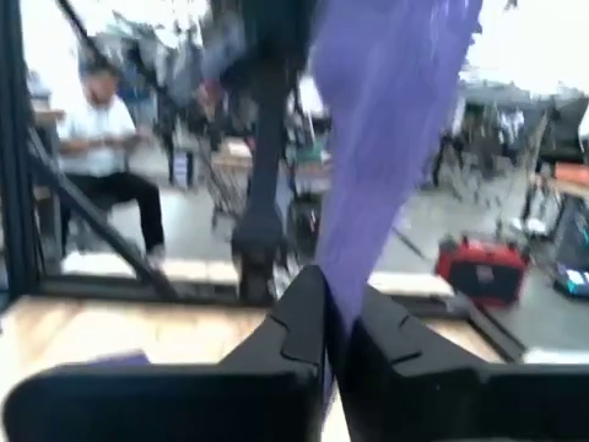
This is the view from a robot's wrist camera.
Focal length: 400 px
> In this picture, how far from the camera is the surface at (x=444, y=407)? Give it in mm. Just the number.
45
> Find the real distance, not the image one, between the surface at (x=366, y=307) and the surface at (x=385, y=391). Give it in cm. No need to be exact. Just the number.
2
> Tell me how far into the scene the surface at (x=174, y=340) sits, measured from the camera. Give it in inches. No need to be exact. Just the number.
21
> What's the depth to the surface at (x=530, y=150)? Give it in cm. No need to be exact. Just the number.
367
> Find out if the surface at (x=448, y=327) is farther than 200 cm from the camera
Nope
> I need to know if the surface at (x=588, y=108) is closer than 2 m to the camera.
Nope
